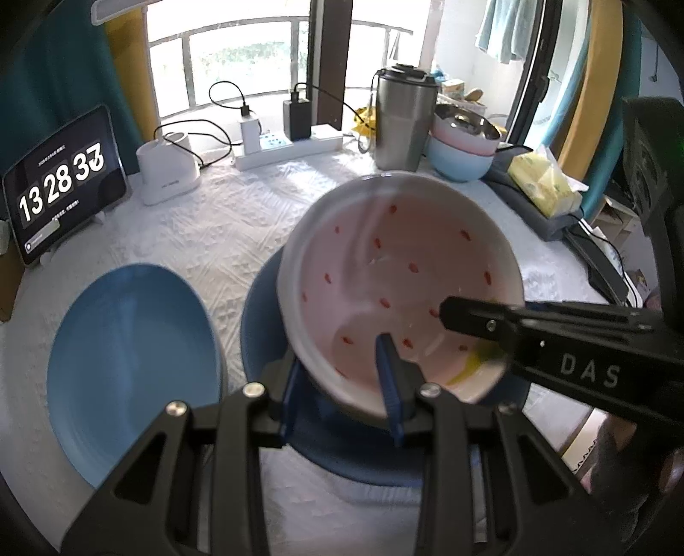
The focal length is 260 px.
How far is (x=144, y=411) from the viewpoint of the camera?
0.142 m

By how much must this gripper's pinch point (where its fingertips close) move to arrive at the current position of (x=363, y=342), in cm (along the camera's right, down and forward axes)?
(1.3, 0.2, 1.3)

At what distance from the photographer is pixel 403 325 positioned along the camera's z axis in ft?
0.497

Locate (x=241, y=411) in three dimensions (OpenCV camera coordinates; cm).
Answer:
(-2.9, 4.0, 6.7)

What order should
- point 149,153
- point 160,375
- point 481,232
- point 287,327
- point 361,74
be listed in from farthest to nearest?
point 361,74 → point 149,153 → point 160,375 → point 481,232 → point 287,327

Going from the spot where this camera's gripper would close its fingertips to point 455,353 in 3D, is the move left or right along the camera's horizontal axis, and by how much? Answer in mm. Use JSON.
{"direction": "right", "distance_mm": 64}

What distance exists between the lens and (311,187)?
341mm

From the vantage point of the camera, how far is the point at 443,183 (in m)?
0.128

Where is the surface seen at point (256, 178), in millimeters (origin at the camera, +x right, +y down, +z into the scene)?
(-122, -140, 347)

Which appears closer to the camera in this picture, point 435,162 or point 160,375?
point 160,375

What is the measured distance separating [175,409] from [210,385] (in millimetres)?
102

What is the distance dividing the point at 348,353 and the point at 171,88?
6.618 feet

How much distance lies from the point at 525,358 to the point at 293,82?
82.96 inches

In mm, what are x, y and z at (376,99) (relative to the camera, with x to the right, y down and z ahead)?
(50, -246, 304)

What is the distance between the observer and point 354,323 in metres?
0.146

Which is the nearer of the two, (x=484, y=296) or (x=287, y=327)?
(x=287, y=327)

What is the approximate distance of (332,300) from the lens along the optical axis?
14.2 centimetres

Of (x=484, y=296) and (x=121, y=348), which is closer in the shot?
(x=484, y=296)

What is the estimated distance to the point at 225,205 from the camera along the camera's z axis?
0.307 meters

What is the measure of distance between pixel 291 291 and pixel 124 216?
0.362 meters

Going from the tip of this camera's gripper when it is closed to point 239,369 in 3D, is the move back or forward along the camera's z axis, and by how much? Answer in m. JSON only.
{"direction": "forward", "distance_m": 0.054}

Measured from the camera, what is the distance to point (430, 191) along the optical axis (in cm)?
13.2

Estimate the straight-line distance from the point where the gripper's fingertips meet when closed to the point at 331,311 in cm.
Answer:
1.9

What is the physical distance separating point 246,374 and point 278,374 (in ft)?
0.100

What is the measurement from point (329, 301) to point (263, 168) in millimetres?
310

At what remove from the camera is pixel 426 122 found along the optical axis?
12.15 inches

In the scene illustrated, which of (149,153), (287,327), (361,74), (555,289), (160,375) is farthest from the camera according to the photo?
(361,74)
